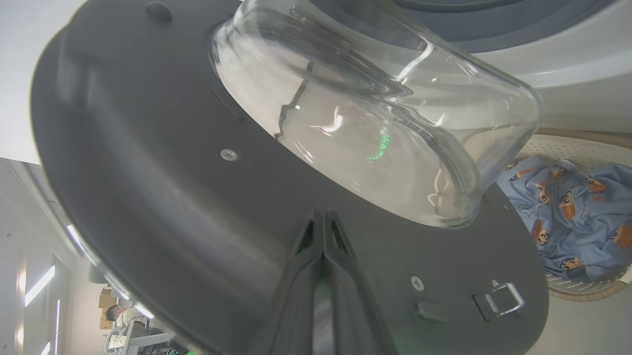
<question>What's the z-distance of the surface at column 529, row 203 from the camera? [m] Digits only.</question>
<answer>0.401</answer>
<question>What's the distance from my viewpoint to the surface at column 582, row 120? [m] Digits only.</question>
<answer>0.355</answer>
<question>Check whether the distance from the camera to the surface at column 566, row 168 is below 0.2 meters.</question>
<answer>no</answer>
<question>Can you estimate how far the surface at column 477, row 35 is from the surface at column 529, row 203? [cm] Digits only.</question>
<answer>28.7</answer>
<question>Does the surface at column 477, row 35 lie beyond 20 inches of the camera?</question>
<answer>no</answer>
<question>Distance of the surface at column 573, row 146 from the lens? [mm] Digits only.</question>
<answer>371</answer>
